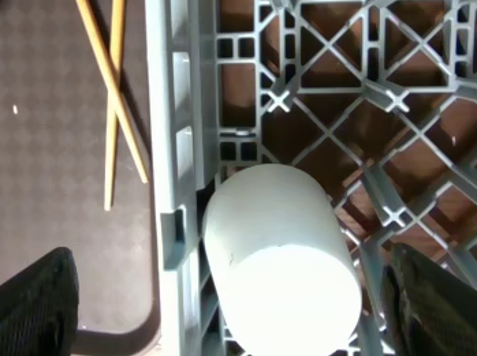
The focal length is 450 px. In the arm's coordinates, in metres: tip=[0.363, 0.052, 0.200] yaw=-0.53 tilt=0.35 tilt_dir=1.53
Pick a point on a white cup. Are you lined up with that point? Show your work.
White cup: at (276, 251)
Where the gripper would land: (276, 140)
Offset right in the picture ~ 0.007 m
Offset up in the picture ~ -0.027 m
Picture right, in the arm's axes = (cos(yaw), sin(yaw)) = (cos(-0.53), sin(-0.53)) = (0.863, -0.506)
Picture up, in the arm's axes = (-sin(yaw), cos(yaw)) = (0.506, 0.863)
Move = offset right * picture right + offset up * picture up = 0.007 * (0.863, -0.506) + (-0.027) * (0.506, 0.863) = (-0.008, -0.027) m
Target = tip + move = (0.363, 0.052) + (-0.008, -0.027) = (0.355, 0.025) m
Distance to move = sqrt((-0.008)**2 + (-0.027)**2) = 0.028 m
Lined up (within 0.02 m)? 0.028 >= 0.02, so no
